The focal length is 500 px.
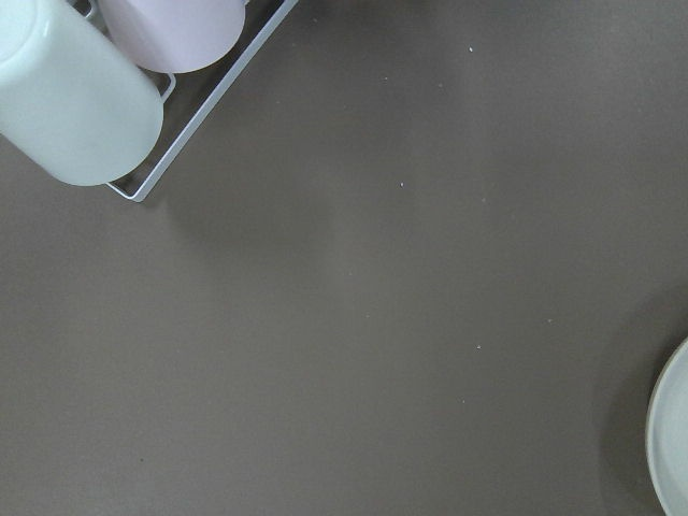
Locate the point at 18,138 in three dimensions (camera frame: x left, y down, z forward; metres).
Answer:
(0.151, -0.057, 0.230)

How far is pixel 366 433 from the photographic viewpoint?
13.82 inches

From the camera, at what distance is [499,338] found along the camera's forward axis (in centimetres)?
35.5

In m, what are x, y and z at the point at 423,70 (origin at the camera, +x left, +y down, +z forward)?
(-0.056, -0.137, 0.359)

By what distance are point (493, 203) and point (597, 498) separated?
221mm

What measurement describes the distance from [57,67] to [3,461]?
11.27 inches

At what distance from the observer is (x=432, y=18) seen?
1.183ft

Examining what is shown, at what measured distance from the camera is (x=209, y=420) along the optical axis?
350 mm

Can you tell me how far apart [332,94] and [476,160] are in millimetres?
114

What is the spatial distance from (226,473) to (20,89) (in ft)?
0.876

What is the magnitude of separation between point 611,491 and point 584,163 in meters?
0.234

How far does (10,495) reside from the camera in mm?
346

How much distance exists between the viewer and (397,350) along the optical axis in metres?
0.353

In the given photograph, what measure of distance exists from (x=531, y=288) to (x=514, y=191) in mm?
70

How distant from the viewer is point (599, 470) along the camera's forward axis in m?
0.354

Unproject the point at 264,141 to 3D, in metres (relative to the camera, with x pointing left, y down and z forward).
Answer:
(0.057, -0.085, 0.356)

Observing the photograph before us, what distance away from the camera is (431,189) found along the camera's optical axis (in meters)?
0.357

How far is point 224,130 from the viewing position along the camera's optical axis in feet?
1.168
